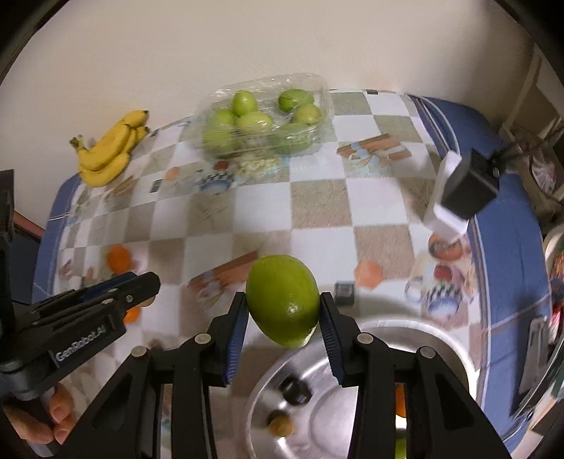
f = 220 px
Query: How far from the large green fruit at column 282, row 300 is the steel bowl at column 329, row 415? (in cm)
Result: 16.6
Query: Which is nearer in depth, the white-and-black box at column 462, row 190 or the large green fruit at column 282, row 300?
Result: large green fruit
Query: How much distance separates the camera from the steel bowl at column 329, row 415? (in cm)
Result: 16.3
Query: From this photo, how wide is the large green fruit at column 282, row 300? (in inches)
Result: 1.5
